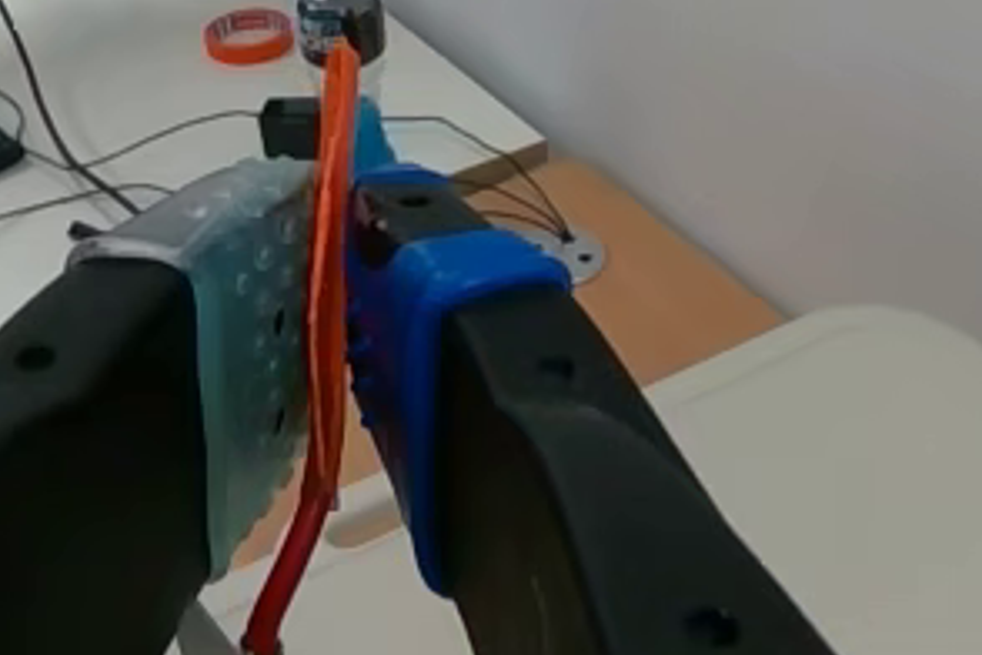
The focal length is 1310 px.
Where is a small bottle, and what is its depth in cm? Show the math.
Pixel: (342, 8)
Edges: (298, 23), (385, 23)
Size in pixels = 385 - 298 = 87 px
Actual size: about 6.9 cm
Distance from the camera = focal length * actual size / size in pixels = 1310 * 6.9 / 87 = 103.9 cm
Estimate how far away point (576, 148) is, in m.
1.188
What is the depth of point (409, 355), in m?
0.104
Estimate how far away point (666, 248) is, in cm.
107.6
